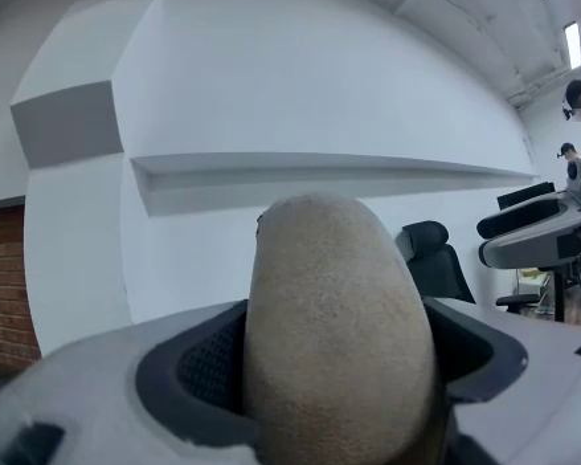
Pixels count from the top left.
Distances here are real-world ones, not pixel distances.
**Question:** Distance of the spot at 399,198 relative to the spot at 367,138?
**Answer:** 428 mm.

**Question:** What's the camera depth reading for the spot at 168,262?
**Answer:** 698 mm.

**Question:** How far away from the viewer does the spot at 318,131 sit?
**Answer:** 715 mm.

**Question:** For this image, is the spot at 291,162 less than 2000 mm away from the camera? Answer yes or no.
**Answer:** Yes.

